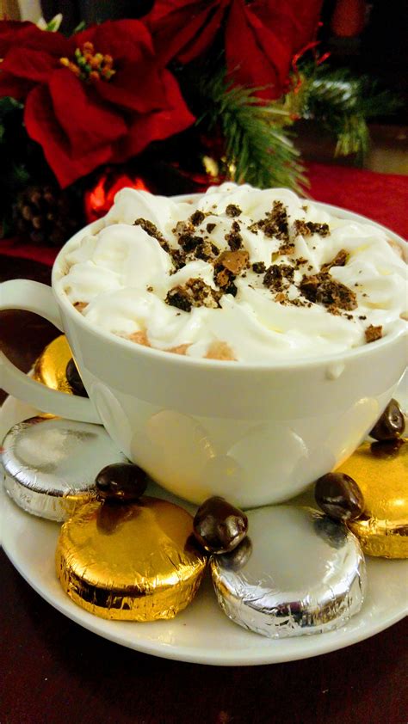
1. Let's figure out how wide the pine cone is.
(a) 0.03 m
(b) 0.06 m
(a)
2. Set the gripper width for the gold foil wrapped candy at pixel (130, 559): how wide is it?
(a) 0.04 m
(b) 0.08 m
(a)
3. From this vantage point, how far off is the foil candy wrapper at pixel (292, 574)?
(a) 0.42 m
(b) 0.24 m
(b)
4. The foil candy wrapper at pixel (292, 574) — how wide is it in reality? Round it.
0.04 m
5. The pine cone is how far from the camera?
(a) 0.63 m
(b) 0.94 m
(c) 0.28 m
(d) 0.42 m
(d)
